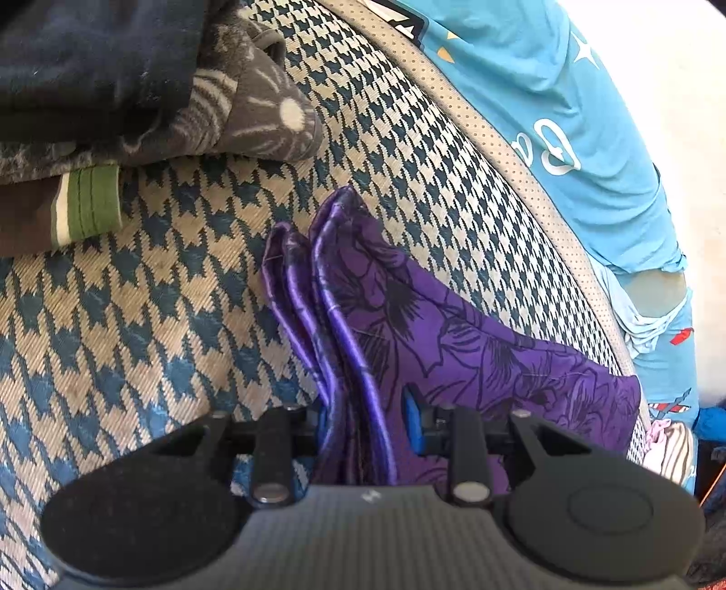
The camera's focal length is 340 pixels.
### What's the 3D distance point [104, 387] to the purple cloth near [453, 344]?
18.5 centimeters

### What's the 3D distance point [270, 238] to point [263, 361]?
5.7 centimeters

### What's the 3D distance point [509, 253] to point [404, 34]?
23.9 centimeters

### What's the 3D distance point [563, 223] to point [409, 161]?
24.6 centimeters

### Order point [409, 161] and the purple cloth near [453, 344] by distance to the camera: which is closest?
The purple cloth near [453, 344]

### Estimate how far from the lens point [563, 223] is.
36.1 centimeters

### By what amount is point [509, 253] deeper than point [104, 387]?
19.2 centimeters

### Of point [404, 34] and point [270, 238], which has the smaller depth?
Point [270, 238]

